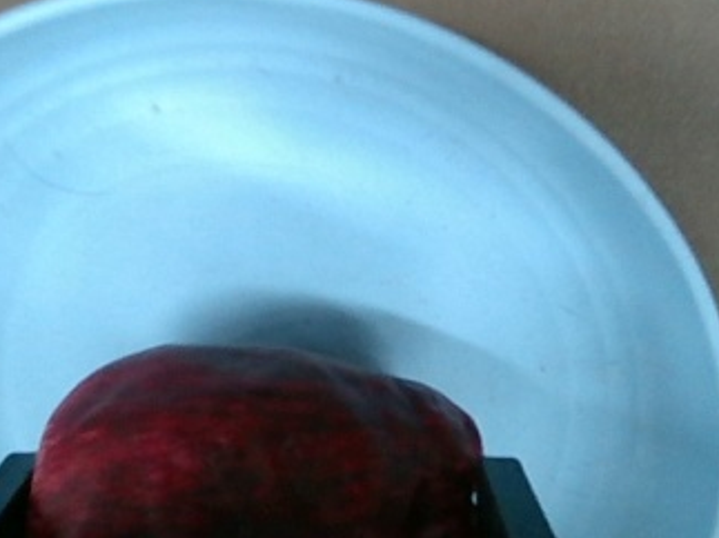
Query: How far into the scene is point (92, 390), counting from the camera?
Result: Roughly 144mm.
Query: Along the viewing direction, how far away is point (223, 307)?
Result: Roughly 188mm.
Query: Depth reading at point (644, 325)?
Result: Roughly 176mm.
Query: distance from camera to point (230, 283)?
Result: Roughly 185mm.
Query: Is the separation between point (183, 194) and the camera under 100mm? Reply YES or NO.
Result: NO.
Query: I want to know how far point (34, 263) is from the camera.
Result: Roughly 184mm.
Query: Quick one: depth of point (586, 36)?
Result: Roughly 167mm.
